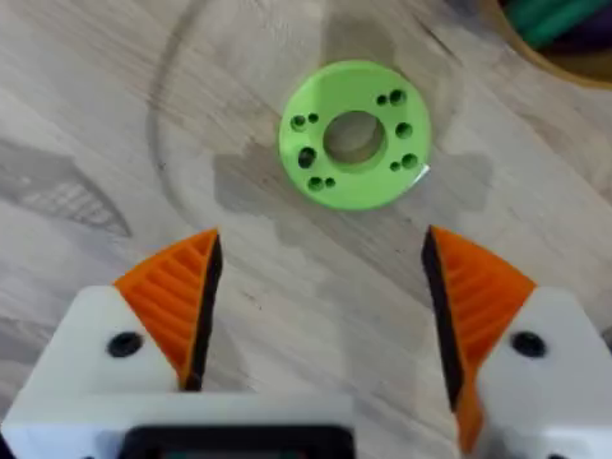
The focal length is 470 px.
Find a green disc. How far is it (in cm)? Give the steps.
Position in the image: (352, 87)
Endpoints: (279, 135), (430, 135)
Apparent span = 430 − 279 = 151 px
Actual span ≈ 8.7 cm
Depth = focal length × actual span / apparent span = 470 × 8.7 / 151 = 27.1 cm
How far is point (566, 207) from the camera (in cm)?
31.3
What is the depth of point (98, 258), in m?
0.33
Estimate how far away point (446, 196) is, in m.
0.31
